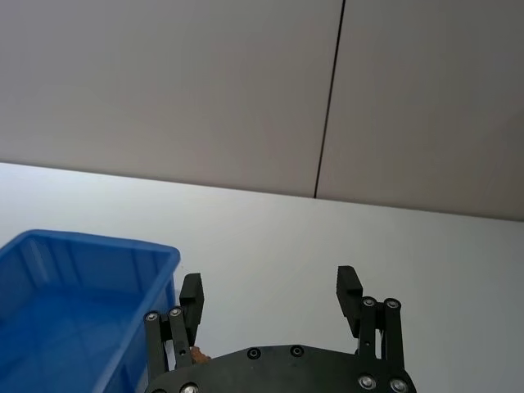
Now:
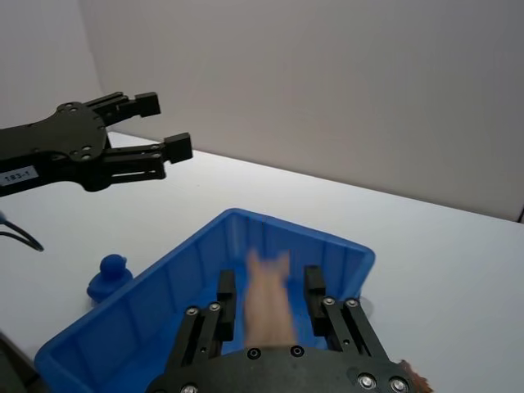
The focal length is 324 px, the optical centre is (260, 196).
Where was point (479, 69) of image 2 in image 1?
[264, 72]
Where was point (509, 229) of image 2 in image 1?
[306, 204]
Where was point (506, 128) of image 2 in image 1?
[291, 122]
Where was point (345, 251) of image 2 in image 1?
[153, 255]
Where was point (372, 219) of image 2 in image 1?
[196, 213]
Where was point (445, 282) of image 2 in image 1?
[255, 261]
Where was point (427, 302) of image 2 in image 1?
[239, 283]
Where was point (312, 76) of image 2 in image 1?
[119, 76]
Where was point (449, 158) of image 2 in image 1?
[256, 150]
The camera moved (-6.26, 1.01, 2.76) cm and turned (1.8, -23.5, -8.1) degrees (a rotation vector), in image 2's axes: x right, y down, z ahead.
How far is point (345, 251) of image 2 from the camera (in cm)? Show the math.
Match in image 1: (153, 255)
Lens distortion: small
Corrected for the turn = (153, 255) rotated by (-1.8, 23.5, 8.1) degrees = (281, 257)
Shift in x = 281 - 345 = -64 px
Pixels from centre = 281 - 260 = 21 px
Depth = (focal length * move right - pixels from centre * move ahead) / shift = (324 * (-6.26) - 21 * 2.76) / (-64) = (-2028.24 - 57.96) / (-64) = -2086.2 / (-64) = 32.6 cm
